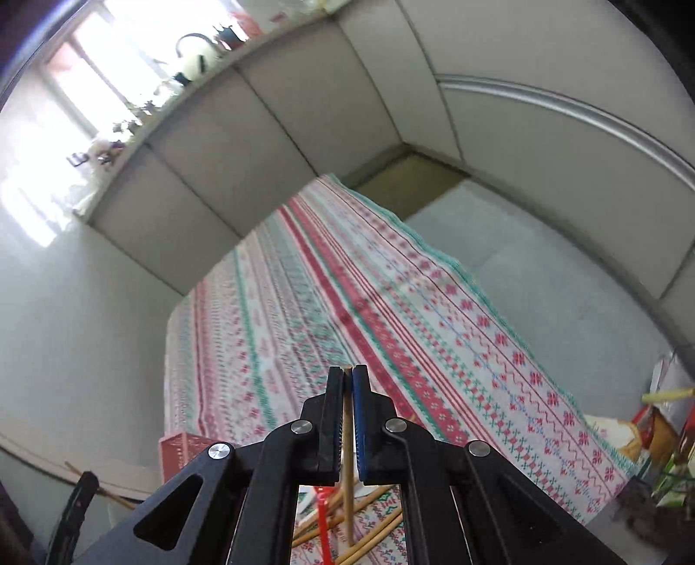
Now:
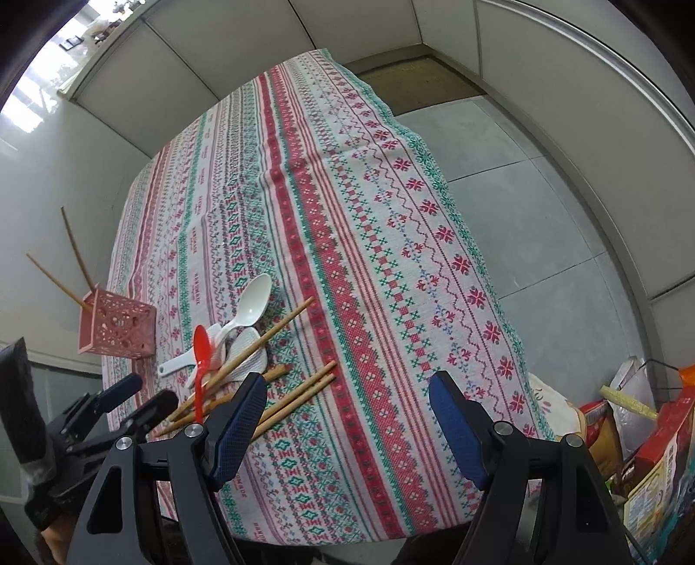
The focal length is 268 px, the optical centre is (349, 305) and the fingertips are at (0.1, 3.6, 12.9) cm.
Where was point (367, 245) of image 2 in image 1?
[445, 365]
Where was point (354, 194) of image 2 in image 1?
[421, 324]
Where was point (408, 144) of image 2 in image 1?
[450, 268]
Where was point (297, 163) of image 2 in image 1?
[360, 303]
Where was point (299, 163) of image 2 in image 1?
[362, 303]
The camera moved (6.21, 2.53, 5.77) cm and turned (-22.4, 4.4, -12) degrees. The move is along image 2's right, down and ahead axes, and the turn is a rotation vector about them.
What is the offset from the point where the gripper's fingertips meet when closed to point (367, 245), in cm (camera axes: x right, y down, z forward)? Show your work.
Same point in image 1: (445, 365)
Lens distortion: too large to triangulate
Depth by eye ≈ 22.7 cm
Right of the camera = (x − centre x) × depth / focal length = (367 − 349) × 22.7 / 268 = 1.5 cm
Down from the camera = (y − centre y) × depth / focal length = (245 − 305) × 22.7 / 268 = -5.1 cm
Offset = (right, down, depth) − fingertips = (1.5, -5.1, 22.7) − (0.1, 3.6, 12.9) = (1.4, -8.7, 9.8) cm
Would the fingertips close on that exact spot? no
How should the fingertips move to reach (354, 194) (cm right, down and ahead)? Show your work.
Same point in image 1: (421, 324)
Lens distortion: small
Without the rotation = (421, 324) rotated by (22.4, -4.4, 12) degrees = (407, 231)
Parallax in x = 407 − 354 = 53 px
Pixels from centre = 407 − 349 = 58 px
Depth = (focal length × move right − pixels from centre × move ahead) / parallax = (268 × 6.21 − 58 × 5.77) / 53 = (1664.28 − 334.66) / 53 = 1329.62 / 53 = 25.1 cm
Right of the camera ≈ 0.5 cm
Down from the camera ≈ -11.2 cm
Offset = (right, down, depth) − fingertips = (0.5, -11.2, 25.1) − (0.1, 3.6, 12.9) = (0.4, -14.8, 12.2) cm
Would the fingertips close on that exact spot? no
